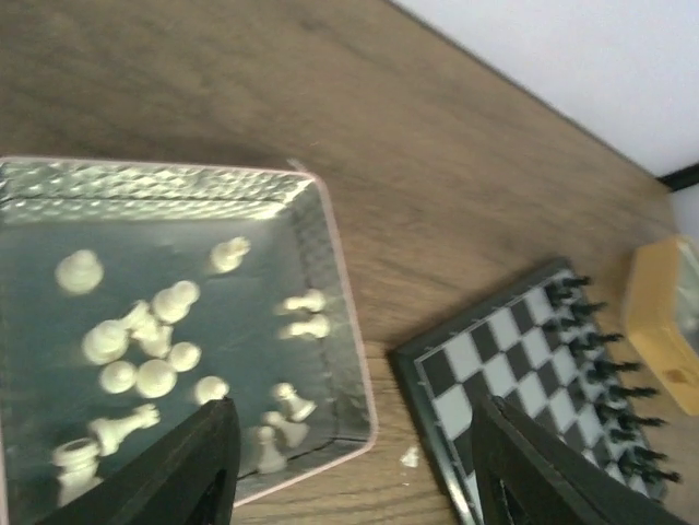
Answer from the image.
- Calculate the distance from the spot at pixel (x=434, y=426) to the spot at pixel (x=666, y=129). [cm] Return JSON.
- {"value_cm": 68.2}
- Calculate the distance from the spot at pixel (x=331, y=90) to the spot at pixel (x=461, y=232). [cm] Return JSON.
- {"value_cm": 17.9}
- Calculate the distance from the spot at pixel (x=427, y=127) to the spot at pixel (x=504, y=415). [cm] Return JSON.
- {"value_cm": 39.4}
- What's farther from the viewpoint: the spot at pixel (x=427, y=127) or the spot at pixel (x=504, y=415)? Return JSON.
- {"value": "spot at pixel (x=427, y=127)"}
